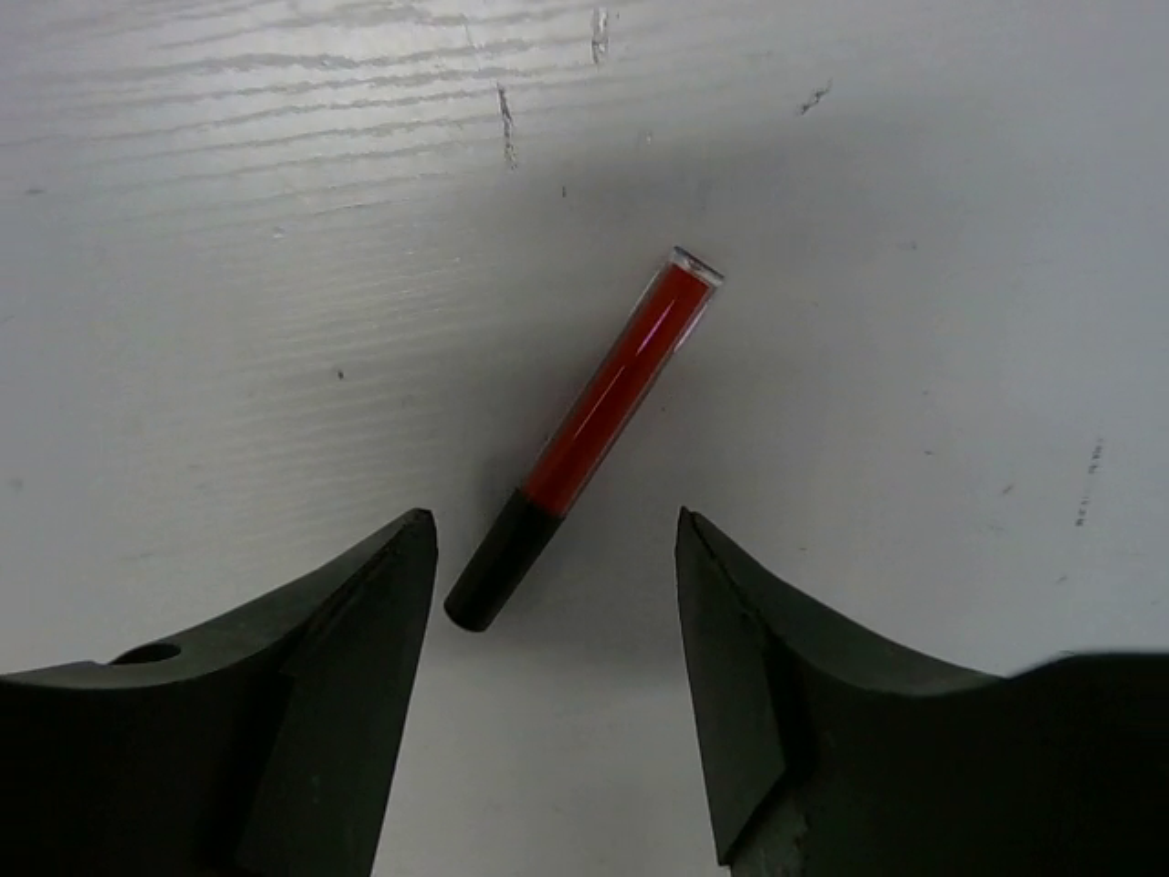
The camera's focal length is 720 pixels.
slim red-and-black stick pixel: [589, 433]
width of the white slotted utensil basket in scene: not in this picture
